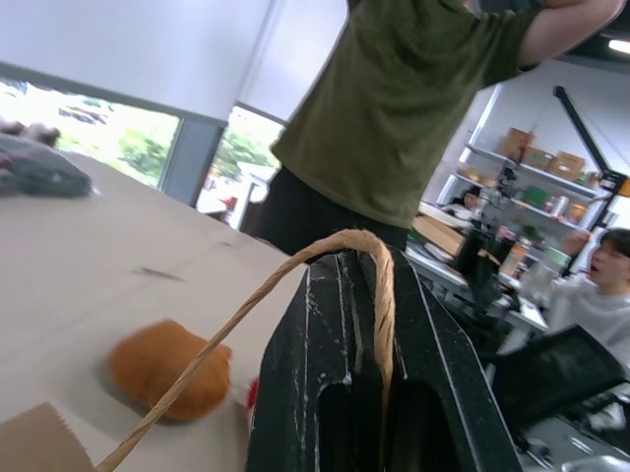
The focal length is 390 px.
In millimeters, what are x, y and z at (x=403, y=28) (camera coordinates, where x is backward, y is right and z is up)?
(-840, 186, 452)

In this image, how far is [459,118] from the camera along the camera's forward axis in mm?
923

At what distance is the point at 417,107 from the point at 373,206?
245 mm

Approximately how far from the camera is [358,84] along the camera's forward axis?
2.884 ft

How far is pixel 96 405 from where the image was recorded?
271 millimetres

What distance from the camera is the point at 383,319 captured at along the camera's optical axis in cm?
6.5

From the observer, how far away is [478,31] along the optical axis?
32.33 inches

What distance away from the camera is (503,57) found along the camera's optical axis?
840mm

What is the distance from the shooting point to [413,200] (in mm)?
978

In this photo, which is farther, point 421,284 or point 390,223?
point 390,223

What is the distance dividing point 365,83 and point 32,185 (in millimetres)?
670

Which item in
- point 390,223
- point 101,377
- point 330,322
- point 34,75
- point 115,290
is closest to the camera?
point 330,322

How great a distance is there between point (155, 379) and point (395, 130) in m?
0.766

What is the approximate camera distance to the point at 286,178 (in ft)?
3.141

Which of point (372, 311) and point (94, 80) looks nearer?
point (372, 311)

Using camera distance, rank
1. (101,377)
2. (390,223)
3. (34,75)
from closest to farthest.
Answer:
(101,377) → (34,75) → (390,223)

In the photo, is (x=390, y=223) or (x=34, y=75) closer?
(x=34, y=75)

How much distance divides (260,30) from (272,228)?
0.801 metres

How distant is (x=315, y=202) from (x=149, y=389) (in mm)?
706

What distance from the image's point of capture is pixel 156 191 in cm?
76.6

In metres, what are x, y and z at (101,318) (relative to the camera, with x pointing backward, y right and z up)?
(-0.355, -0.198, -0.076)

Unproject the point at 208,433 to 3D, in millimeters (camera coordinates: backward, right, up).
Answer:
(-290, -82, -149)

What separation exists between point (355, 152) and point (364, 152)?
20mm
